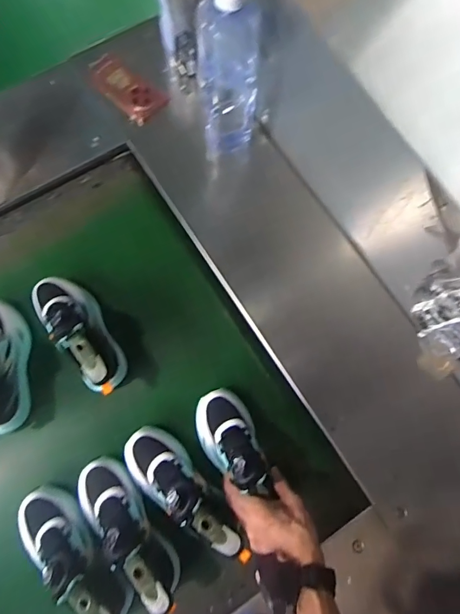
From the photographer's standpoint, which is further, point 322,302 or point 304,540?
point 322,302

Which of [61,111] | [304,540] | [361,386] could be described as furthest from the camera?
[61,111]

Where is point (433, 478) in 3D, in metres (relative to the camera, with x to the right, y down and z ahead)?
(0.357, 0.301, 0.724)

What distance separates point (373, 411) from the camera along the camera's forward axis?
702 millimetres

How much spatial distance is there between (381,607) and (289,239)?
2.225 ft

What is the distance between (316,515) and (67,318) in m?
0.533

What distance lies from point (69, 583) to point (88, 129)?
3.277 ft

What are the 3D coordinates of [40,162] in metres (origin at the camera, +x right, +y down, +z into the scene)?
(-0.469, -0.356, 1.020)

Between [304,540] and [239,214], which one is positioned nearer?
[304,540]

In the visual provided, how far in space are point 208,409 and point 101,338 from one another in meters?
0.214

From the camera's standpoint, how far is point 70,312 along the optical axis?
2.188 ft

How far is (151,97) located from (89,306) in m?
0.433

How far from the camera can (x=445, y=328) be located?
30.5cm

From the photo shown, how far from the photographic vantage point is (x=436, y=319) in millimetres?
306

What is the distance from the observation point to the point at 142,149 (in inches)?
32.47

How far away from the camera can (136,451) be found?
0.651m

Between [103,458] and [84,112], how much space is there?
86.3 cm

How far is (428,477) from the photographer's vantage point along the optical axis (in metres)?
0.721

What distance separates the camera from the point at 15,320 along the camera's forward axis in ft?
2.282

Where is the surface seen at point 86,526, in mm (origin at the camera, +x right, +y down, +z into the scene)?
(-215, 328, 619)

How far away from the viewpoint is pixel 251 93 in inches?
27.61

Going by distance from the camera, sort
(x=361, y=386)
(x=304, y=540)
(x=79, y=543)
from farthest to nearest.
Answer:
(x=361, y=386) → (x=79, y=543) → (x=304, y=540)

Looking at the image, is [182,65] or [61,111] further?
[61,111]
